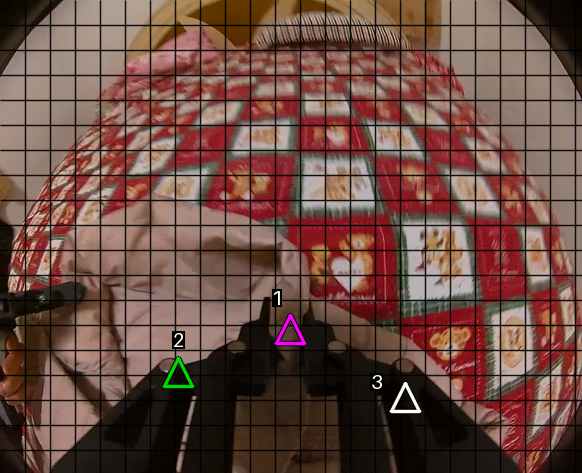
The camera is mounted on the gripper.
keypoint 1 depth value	9.8cm
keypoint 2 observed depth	6.2cm
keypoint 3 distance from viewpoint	4.9cm
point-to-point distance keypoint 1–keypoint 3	6.0cm
